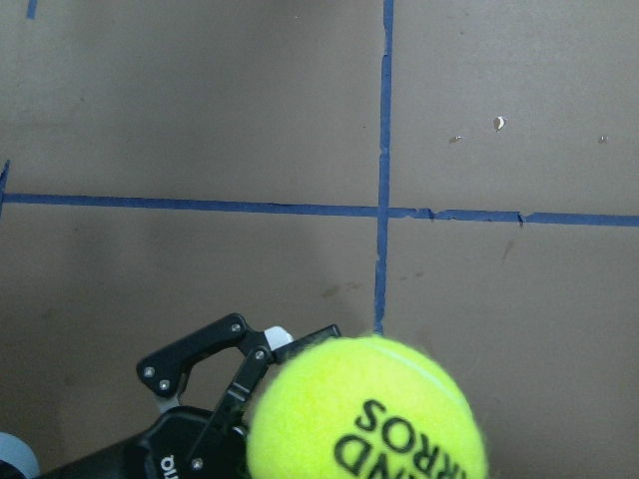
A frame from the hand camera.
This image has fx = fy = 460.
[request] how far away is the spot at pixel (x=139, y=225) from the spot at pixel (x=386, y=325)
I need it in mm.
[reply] Straight line: 263 millimeters.
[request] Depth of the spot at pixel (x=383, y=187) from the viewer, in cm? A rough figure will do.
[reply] Around 45 centimeters.
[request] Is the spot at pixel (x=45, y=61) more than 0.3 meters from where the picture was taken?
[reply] yes
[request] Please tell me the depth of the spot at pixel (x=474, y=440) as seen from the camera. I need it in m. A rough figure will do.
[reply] It's about 0.13 meters away.
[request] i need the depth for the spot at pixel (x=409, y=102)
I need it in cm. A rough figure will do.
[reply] Somewhere near 46 centimeters.
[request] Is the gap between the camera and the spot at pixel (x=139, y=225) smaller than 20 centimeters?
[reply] no
